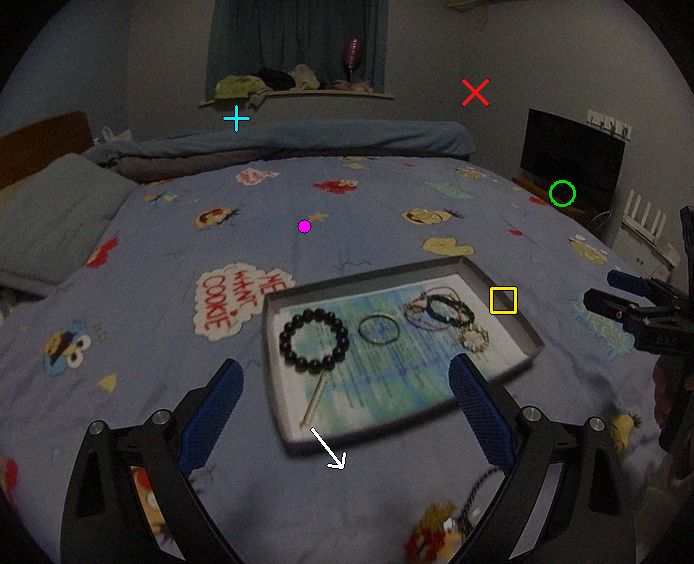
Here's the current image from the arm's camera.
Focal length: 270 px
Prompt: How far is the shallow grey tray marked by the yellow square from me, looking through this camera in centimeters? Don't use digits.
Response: thirty-one centimetres

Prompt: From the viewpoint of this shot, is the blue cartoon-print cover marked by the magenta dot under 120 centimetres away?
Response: yes

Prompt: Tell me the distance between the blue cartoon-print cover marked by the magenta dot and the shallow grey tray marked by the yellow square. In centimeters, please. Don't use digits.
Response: thirty-nine centimetres

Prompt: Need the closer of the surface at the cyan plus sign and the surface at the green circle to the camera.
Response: the surface at the green circle

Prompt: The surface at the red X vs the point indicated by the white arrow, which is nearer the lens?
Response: the point indicated by the white arrow

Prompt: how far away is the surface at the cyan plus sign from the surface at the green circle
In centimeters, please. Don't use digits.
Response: two hundred thirty-five centimetres

